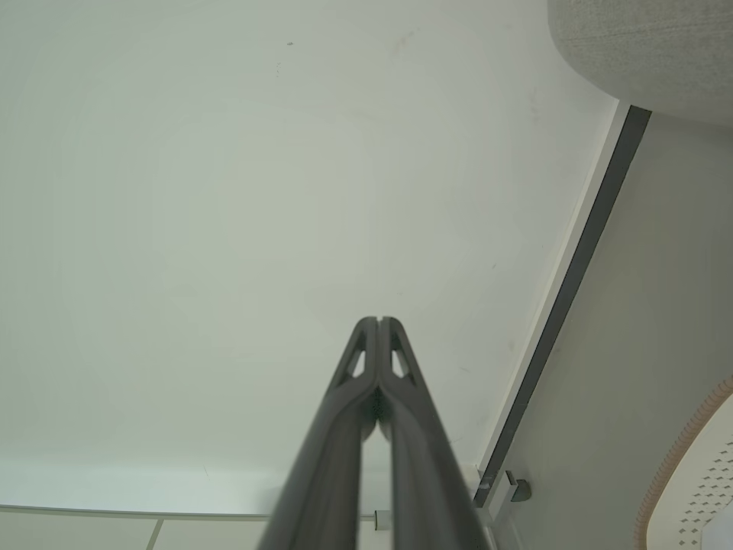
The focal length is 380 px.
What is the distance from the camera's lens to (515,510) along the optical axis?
3.112 ft

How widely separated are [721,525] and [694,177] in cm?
46.8

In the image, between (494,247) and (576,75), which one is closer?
(576,75)

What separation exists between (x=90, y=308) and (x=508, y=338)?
89.6 cm

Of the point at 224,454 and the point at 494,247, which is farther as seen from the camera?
the point at 224,454

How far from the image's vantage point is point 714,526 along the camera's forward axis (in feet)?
1.227

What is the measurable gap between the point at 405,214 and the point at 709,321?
491mm

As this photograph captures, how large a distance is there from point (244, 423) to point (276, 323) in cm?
33.5

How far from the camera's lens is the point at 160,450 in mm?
988

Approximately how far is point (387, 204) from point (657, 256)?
0.459 meters

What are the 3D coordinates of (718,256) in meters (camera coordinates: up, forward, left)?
(0.028, 0.480, -0.482)

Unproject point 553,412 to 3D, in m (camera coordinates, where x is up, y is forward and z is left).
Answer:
(-0.317, 0.824, -0.433)

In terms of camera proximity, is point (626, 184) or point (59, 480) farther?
point (59, 480)

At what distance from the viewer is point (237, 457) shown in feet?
3.327

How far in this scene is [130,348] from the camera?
0.829 meters

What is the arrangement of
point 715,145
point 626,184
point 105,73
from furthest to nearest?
point 626,184
point 105,73
point 715,145

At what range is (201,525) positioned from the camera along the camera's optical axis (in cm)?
91.6

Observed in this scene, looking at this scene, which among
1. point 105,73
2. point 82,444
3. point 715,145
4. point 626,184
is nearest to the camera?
point 715,145

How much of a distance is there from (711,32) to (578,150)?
49.8 centimetres

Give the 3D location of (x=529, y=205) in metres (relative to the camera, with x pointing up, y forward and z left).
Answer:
(0.130, 0.692, -0.301)

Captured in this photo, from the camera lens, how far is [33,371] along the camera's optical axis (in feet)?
2.790

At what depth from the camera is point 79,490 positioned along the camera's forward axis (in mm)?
1069

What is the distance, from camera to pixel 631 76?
287 mm
